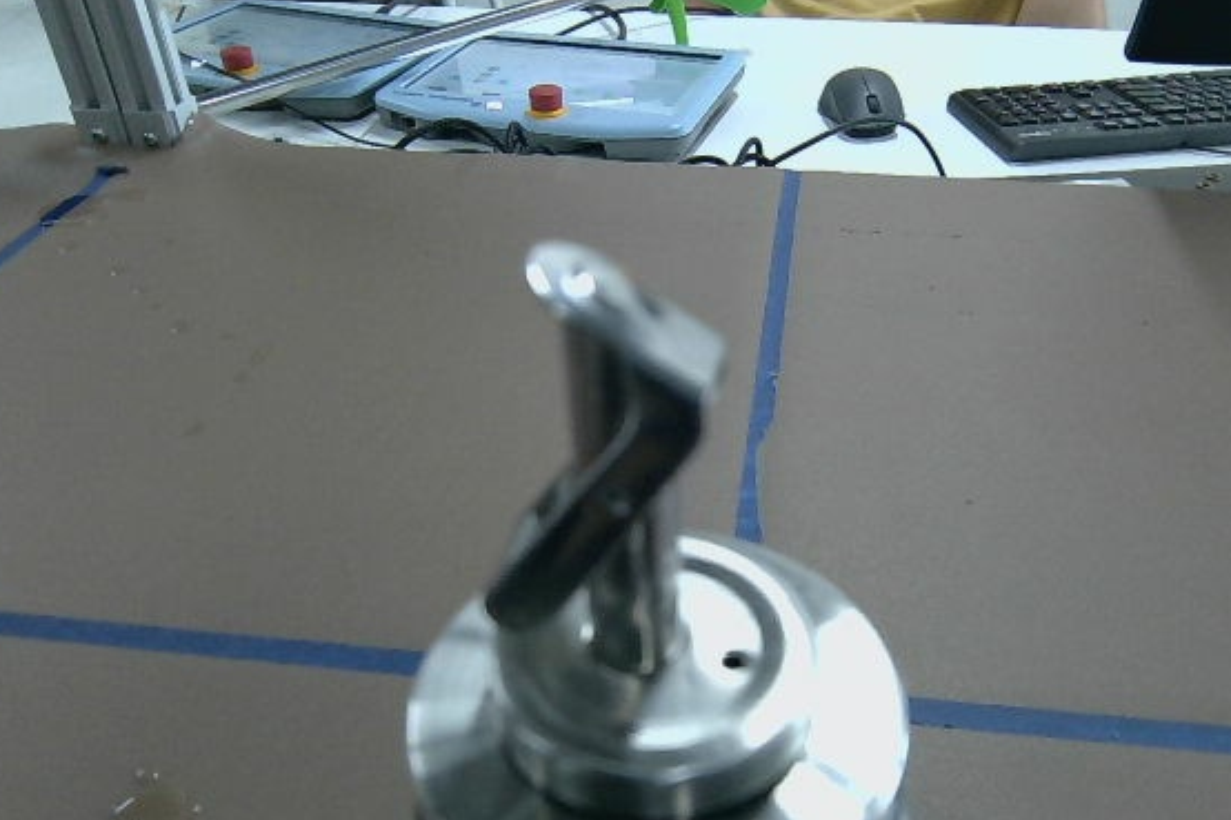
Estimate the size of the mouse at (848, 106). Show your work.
Physical span: about 7.4 cm
Opposite edges: (819, 114), (899, 94)
Apparent span = sqrt((899 - 819)^2 + (114 - 94)^2) = 82 px
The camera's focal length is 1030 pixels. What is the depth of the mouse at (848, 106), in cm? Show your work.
Distance = focal length * physical span / apparent span = 1030 * 7.4 / 82 = 93.0 cm
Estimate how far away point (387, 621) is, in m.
0.34
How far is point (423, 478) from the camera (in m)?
0.39
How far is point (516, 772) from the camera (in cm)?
12.5
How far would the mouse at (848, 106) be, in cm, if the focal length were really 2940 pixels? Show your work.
Distance = focal length * physical span / apparent span = 2940 * 7.4 / 82 = 265.3 cm
